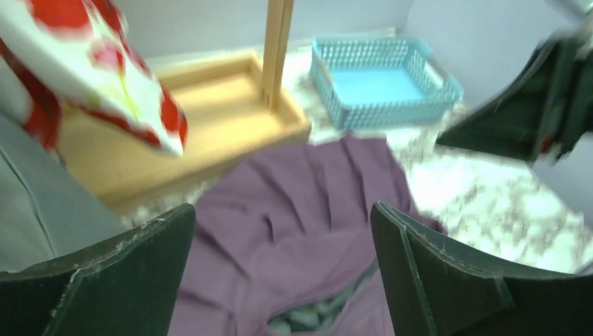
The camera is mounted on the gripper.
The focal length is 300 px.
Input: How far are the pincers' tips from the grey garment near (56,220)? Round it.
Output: approximately 0.15m
